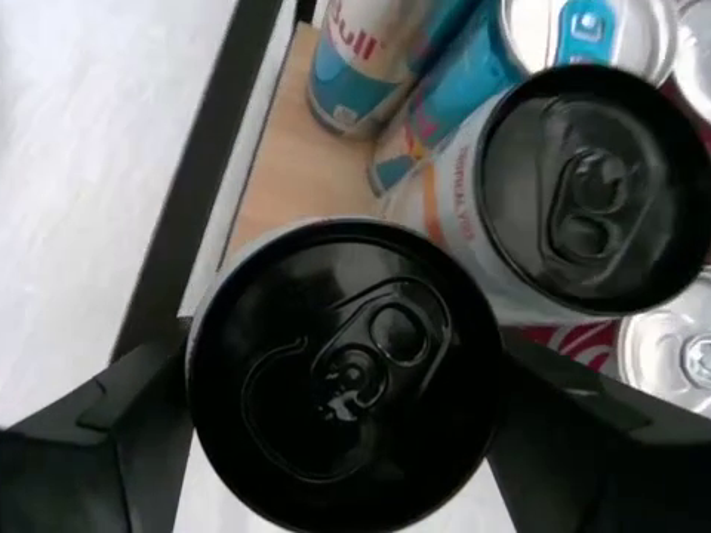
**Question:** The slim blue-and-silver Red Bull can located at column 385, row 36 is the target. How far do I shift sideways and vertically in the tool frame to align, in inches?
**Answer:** Right by 1.0 in and up by 2.9 in.

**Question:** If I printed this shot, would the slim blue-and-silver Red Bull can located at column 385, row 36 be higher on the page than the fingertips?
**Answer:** Yes.

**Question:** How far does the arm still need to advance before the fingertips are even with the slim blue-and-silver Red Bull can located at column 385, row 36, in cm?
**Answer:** 9.6 cm.

